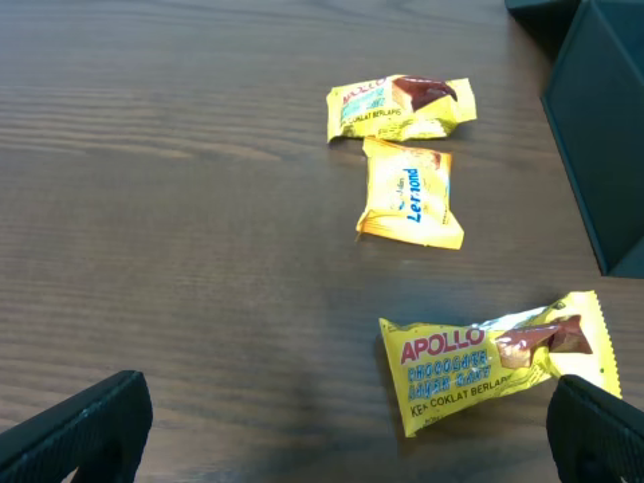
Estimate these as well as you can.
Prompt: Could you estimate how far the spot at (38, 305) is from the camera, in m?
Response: Approximately 0.242 meters

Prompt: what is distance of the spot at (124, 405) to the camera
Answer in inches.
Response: Approximately 3.5 inches

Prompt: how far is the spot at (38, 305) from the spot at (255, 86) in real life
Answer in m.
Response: Approximately 0.227 meters

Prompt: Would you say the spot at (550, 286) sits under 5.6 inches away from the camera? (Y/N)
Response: N

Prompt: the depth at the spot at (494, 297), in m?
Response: Approximately 0.236 meters

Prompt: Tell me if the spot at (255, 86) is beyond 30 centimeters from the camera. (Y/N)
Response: Y

